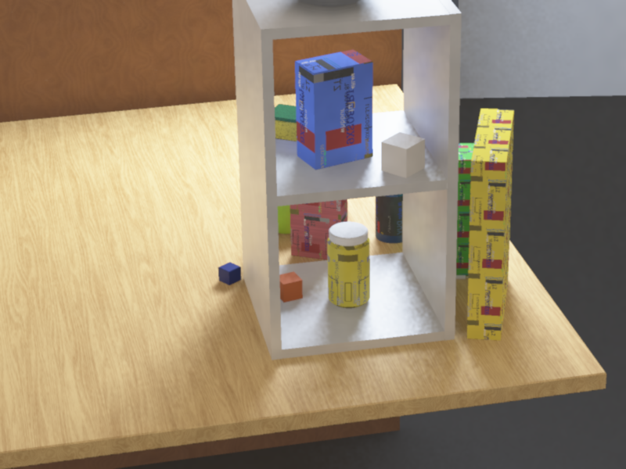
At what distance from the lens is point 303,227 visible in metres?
3.037

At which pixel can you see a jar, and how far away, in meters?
[348, 265], 2.817 meters

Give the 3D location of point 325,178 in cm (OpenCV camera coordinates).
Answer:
(1.9, -8.6, 267.9)

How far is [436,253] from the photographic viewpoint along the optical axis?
9.150ft

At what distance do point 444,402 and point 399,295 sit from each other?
0.296 metres

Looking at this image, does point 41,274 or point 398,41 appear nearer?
point 41,274

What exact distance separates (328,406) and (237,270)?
0.435 metres

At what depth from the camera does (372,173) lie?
8.830ft

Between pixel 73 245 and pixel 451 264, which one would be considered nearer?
pixel 451 264

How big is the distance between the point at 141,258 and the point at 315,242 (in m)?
0.310

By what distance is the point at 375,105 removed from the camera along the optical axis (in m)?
3.696

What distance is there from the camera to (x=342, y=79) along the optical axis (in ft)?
8.744

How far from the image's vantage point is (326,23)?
2522mm

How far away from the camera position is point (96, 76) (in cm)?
364.8

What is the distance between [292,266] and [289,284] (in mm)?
131

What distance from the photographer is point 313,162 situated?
2.708 meters

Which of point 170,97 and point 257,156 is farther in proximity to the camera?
point 170,97

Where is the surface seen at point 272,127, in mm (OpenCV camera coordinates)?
(-59, -159, 2573)
